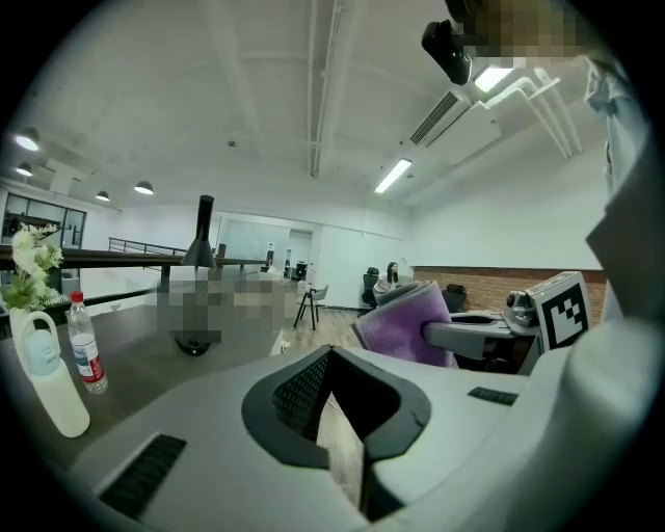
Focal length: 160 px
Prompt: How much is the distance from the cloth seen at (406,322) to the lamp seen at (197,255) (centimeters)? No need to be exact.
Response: 60

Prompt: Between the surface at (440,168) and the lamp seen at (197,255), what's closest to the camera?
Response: lamp seen at (197,255)

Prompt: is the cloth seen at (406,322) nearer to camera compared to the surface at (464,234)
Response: Yes

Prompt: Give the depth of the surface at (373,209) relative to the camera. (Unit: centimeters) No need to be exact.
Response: 390

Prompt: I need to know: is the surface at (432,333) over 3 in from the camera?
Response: Yes

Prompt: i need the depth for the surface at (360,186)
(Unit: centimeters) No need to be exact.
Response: 384

